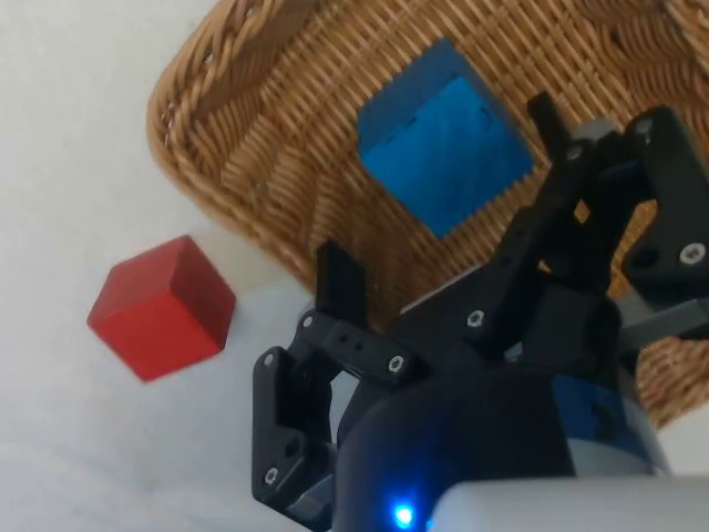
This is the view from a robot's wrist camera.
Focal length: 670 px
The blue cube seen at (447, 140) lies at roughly 252 millimetres from the camera.
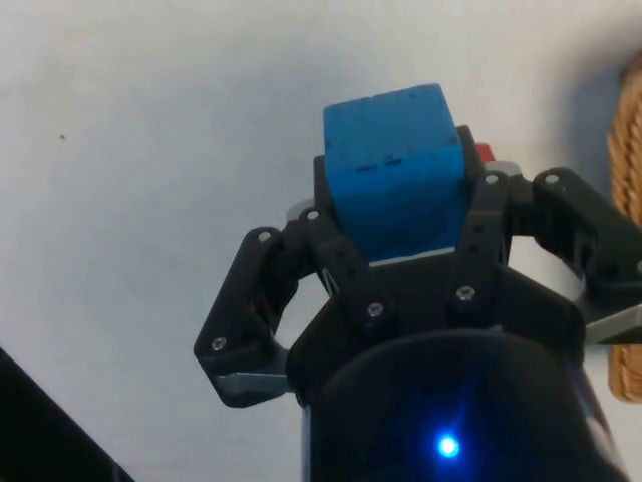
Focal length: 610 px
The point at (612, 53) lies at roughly 359 millimetres from the camera.
